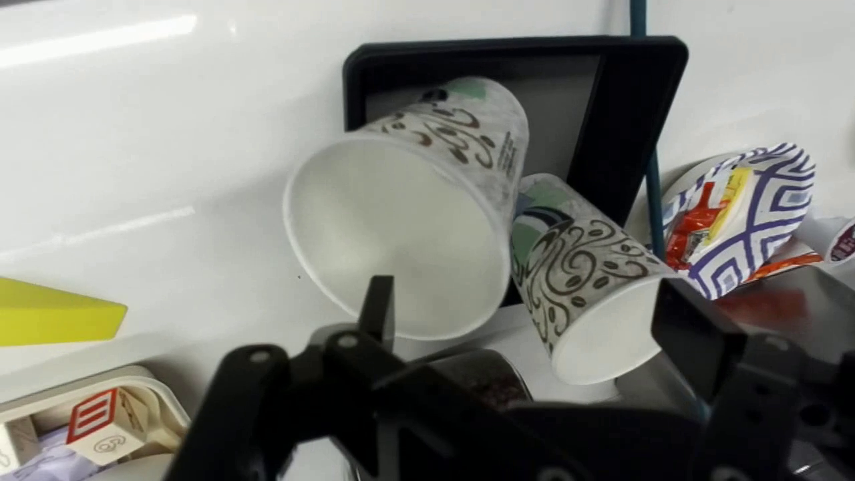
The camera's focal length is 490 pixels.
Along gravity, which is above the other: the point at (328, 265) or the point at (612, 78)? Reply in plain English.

It's the point at (328, 265).

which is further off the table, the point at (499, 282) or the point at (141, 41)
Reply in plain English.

The point at (499, 282) is higher.

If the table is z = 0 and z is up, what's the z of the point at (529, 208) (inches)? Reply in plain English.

It's 1.6 in up.

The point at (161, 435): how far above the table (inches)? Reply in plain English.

Its height is 0.7 in.

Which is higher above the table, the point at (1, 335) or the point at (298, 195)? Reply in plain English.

The point at (298, 195) is higher.

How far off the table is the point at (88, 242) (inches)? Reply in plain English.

Its height is 0.0 in.

